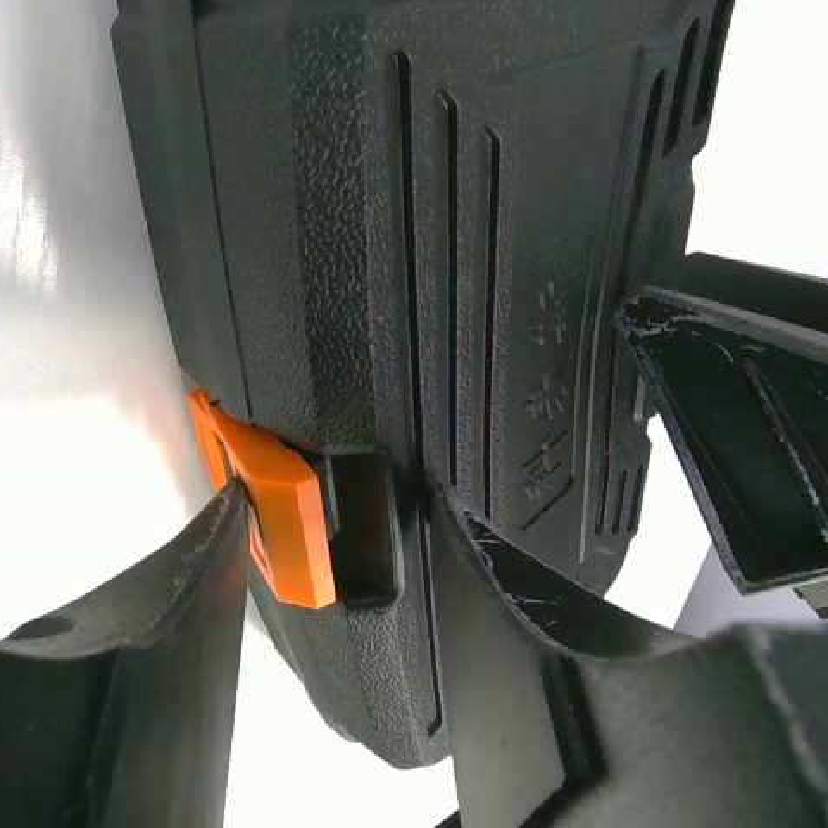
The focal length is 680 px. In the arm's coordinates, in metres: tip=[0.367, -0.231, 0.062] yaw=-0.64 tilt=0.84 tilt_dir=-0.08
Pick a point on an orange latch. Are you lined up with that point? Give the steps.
Orange latch: at (263, 497)
Spot straight below the gripper: (344, 499)
Offset right in the picture ≈ -0.018 m
Offset up in the picture ≈ 0.007 m
Picture right, in the arm's axes = (cos(yaw), sin(yaw)) = (cos(-0.64), sin(-0.64)) = (0.802, -0.597)
Picture up, in the arm's axes = (-sin(yaw), cos(yaw)) = (0.597, 0.802)
Move = offset right * picture right + offset up * picture up = -0.018 * (0.802, -0.597) + 0.007 * (0.597, 0.802) = (-0.010, 0.016) m
New position = tip + move = (0.367, -0.231) + (-0.010, 0.016) = (0.357, -0.215) m
Length of the move = sqrt((-0.010)^2 + 0.016^2) = 0.019 m
Lined up (within 0.02 m)? 0.019 < 0.02, so yes
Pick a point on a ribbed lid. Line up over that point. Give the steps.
Ribbed lid: at (363, 223)
Spot straight below the gripper: (344, 499)
Offset right in the picture ≈ -0.001 m
Offset up in the picture ≈ 0.062 m
Picture right, in the arm's axes = (cos(yaw), sin(yaw)) = (cos(-0.64), sin(-0.64)) = (0.802, -0.597)
Picture up, in the arm's axes = (-sin(yaw), cos(yaw)) = (0.597, 0.802)
Move = offset right * picture right + offset up * picture up = -0.001 * (0.802, -0.597) + 0.062 * (0.597, 0.802) = (0.036, 0.050) m
New position = tip + move = (0.367, -0.231) + (0.036, 0.050) = (0.403, -0.181) m
Length of the move = sqrt(0.036^2 + 0.050^2) = 0.062 m
Already lined up (within 0.02 m)? 0.062 >= 0.02, so no
